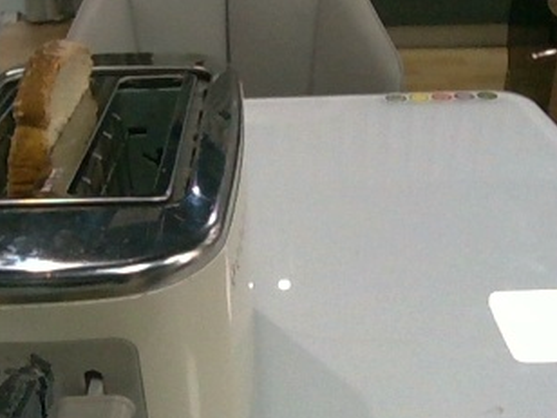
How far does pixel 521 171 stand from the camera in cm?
71.2

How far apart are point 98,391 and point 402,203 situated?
0.440 metres

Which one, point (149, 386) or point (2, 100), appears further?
point (2, 100)

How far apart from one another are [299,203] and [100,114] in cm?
29.5

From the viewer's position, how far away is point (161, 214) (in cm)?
27.5

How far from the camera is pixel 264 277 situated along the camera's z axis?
56.4 cm

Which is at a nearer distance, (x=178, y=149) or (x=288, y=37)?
(x=178, y=149)

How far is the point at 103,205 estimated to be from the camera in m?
0.279

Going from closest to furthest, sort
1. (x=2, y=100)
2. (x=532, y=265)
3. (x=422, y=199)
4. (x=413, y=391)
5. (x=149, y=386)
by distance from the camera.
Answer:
(x=149, y=386) → (x=2, y=100) → (x=413, y=391) → (x=532, y=265) → (x=422, y=199)

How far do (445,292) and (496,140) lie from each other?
0.920ft

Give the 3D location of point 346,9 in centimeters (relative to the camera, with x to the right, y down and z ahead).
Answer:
(9.1, -27.0, 97.8)

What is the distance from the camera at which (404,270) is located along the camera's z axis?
1.874 ft

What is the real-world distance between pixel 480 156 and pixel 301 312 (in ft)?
1.021

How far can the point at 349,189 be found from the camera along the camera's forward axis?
68.3 centimetres

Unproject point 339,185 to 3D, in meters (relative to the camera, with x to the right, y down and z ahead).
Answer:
(0.057, -0.022, 0.689)

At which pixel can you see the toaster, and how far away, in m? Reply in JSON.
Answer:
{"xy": [66, 310], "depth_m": 0.249}

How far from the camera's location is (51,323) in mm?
250

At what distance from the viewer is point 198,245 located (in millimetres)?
265
